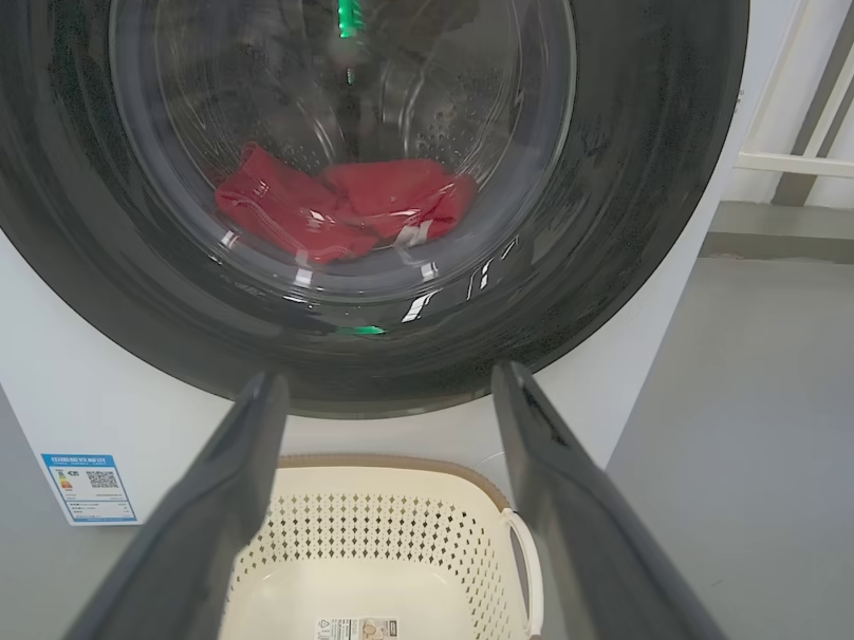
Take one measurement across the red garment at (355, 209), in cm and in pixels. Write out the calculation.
Physical size ≈ 20.4 cm
Opposite edges: (216, 197), (459, 219)
Apparent size = √((459 − 216)² + (219 − 197)²) = 244 px
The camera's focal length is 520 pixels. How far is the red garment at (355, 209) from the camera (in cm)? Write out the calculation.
Depth = focal length × physical size ÷ apparent size = 520 × 20.4 ÷ 244 = 43.5 cm
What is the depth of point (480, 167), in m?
0.430
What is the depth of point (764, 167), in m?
1.253
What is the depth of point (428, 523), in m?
0.515
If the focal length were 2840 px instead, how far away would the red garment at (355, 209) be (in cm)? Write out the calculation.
Depth = focal length × physical size ÷ apparent size = 2840 × 20.4 ÷ 244 = 237.4 cm
